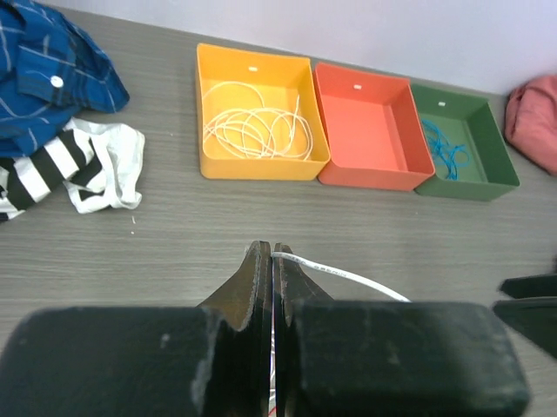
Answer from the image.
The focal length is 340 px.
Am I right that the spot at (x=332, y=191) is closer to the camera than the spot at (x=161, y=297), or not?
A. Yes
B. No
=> B
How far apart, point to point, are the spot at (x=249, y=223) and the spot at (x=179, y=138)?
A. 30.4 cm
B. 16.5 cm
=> B
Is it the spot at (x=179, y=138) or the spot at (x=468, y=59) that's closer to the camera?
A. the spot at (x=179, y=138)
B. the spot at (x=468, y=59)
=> A
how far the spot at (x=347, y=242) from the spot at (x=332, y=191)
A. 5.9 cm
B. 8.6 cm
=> B
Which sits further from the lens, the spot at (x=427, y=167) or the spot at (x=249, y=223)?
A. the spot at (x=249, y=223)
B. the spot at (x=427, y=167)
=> B
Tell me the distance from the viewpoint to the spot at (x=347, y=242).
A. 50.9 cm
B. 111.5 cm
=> A
